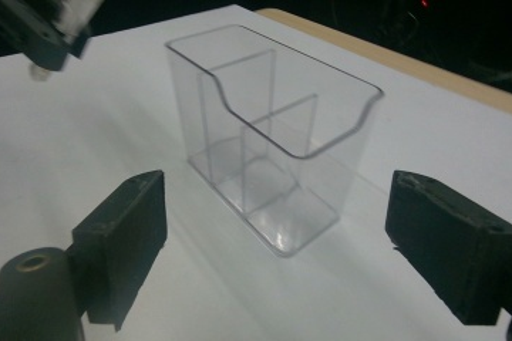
Q1. Am I right that the container is wider than 5.6 centimeters?
A1. yes

Q2. distance camera the container
A2. 23.9 centimeters

